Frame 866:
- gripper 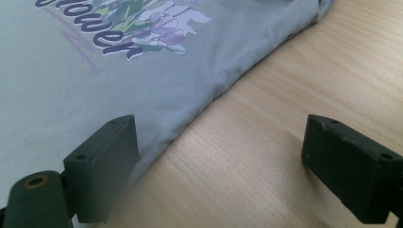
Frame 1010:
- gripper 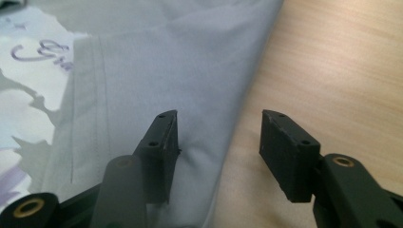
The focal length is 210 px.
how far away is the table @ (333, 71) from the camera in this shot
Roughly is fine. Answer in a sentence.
The distance between the lens and the table @ (333, 71) is 14 centimeters.
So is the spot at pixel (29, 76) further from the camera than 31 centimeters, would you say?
No.
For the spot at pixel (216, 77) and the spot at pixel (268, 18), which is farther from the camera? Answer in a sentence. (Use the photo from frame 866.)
Measured from the camera, the farther of the spot at pixel (216, 77) and the spot at pixel (268, 18) is the spot at pixel (268, 18).
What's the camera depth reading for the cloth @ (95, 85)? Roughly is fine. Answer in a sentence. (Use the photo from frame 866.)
The camera sees the cloth @ (95, 85) at a depth of 12 centimeters.
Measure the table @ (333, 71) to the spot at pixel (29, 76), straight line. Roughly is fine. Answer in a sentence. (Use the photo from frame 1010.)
Measured in 3D, the distance from the table @ (333, 71) to the spot at pixel (29, 76) is 20 centimeters.
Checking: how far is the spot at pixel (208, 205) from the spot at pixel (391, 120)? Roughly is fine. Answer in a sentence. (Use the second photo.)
The distance of the spot at pixel (208, 205) from the spot at pixel (391, 120) is about 12 centimeters.
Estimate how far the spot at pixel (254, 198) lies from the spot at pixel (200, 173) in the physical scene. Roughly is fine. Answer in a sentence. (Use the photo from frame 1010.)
A string stretched from the spot at pixel (200, 173) to the spot at pixel (254, 198) would measure 3 centimeters.
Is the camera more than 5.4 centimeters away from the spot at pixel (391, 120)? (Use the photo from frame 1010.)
Yes.
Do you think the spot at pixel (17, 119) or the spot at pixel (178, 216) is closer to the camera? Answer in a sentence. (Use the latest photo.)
Weighing the spot at pixel (17, 119) against the spot at pixel (178, 216) for camera distance, the nearer is the spot at pixel (178, 216).
